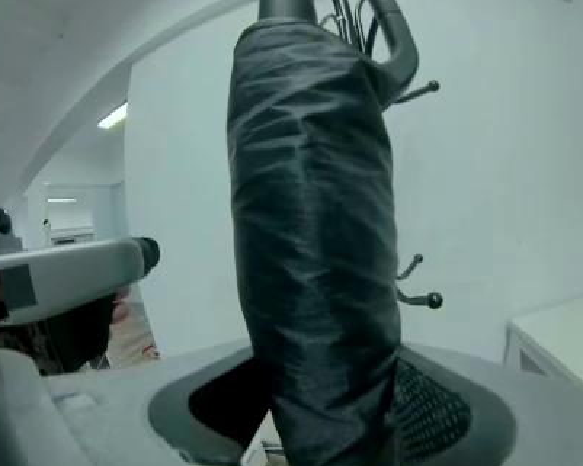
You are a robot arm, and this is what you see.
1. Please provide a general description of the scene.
A dark, wrinkled, fabric-covered object stands upright in the centre of an indoor view, in front of a pale wall with dark hooks. A light grey device with a dark end extends in from the left, and a white piece of furniture is visible at the right. Lit ceiling fixtures appear in the background on the left.
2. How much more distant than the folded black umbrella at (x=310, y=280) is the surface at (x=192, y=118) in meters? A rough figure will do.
About 0.79m further away.
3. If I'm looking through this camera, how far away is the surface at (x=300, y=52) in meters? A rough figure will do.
Close to 0.07m.
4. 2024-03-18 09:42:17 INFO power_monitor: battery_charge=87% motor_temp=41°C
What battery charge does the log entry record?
The log entry records a battery charge of 87%.
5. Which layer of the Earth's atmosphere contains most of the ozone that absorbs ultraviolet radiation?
The stratosphere contains most of the ozone that absorbs ultraviolet radiation.
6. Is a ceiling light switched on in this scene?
Yes, it is lit.
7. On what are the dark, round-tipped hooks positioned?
The dark, round-tipped hooks are on the pale wall.
